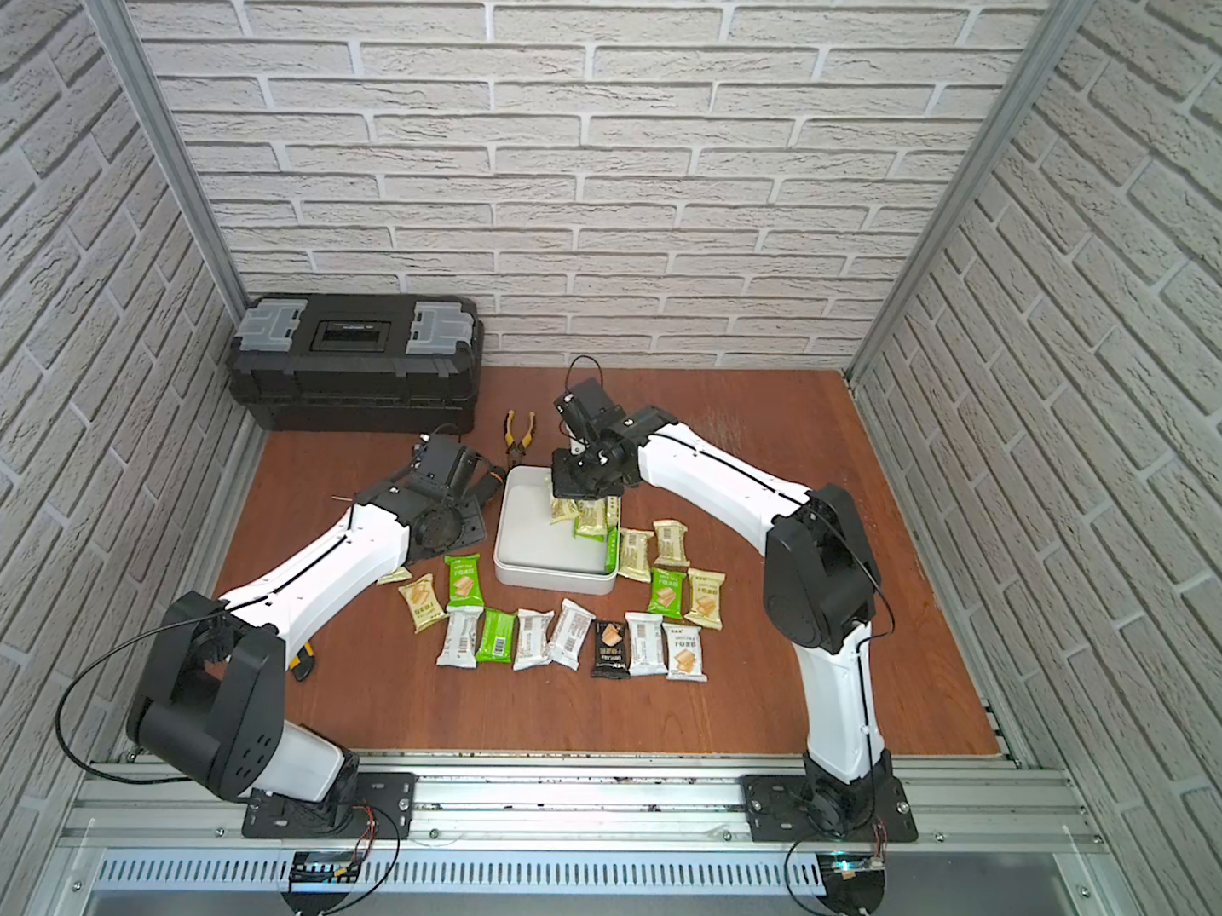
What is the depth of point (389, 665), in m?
0.87
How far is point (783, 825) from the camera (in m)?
0.74
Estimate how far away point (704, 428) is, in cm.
114.5
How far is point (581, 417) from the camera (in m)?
0.77
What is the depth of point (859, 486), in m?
1.06
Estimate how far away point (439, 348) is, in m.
1.02
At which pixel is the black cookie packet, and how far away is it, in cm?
(611, 640), 87.4 cm
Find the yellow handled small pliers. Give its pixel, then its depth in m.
(515, 455), 1.092 m
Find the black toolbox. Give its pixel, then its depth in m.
(383, 364), 1.007 m
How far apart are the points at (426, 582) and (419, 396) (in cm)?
30.4
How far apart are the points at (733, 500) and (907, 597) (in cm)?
55.3
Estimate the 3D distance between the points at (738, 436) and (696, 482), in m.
0.55
